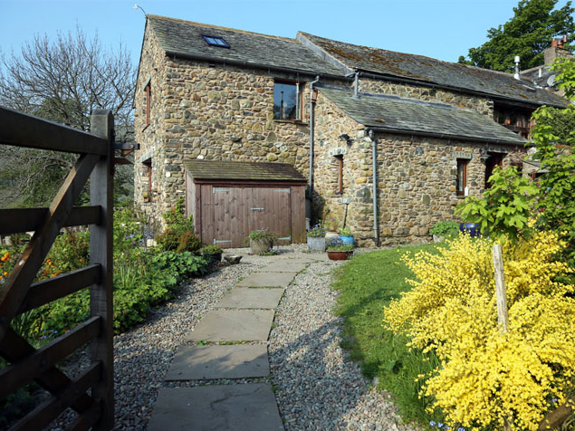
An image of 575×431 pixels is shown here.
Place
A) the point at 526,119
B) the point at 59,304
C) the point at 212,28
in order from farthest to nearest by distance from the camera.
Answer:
the point at 526,119 > the point at 212,28 > the point at 59,304

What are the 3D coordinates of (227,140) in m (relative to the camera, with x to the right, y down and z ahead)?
(-1.86, -2.34, 12.19)

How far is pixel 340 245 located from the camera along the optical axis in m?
9.93

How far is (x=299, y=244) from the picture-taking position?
1163cm

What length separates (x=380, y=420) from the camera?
2.78 meters

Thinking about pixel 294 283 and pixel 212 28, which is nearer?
pixel 294 283

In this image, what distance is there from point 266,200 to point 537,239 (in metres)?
8.37

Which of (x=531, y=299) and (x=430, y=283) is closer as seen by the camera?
(x=531, y=299)

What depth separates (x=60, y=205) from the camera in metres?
1.87

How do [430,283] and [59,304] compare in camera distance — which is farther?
[59,304]

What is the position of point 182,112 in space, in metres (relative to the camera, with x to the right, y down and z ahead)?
(-3.13, -3.07, 11.67)

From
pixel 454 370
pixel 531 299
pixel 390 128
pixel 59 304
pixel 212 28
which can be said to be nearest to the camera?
pixel 454 370

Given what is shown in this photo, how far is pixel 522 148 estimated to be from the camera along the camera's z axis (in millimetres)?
13368

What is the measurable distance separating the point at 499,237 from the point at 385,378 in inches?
57.0

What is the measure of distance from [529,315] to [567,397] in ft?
1.88

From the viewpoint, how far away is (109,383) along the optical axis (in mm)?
2511

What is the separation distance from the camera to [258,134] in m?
12.6

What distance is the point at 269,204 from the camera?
1122 cm

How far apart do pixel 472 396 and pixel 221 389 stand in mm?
1883

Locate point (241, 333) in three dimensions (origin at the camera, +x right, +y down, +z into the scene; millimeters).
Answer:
(-521, 1340, 4414)

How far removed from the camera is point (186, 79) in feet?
38.3

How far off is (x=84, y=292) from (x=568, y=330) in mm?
5026

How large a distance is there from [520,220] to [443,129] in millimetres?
10175
